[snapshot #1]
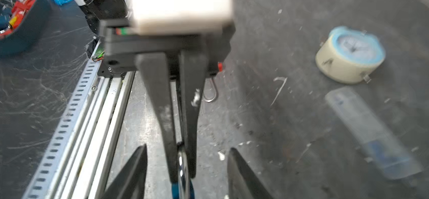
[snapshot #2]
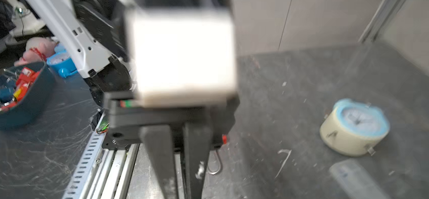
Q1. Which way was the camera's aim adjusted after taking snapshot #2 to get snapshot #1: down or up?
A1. down

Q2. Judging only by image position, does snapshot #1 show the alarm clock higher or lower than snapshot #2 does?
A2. higher

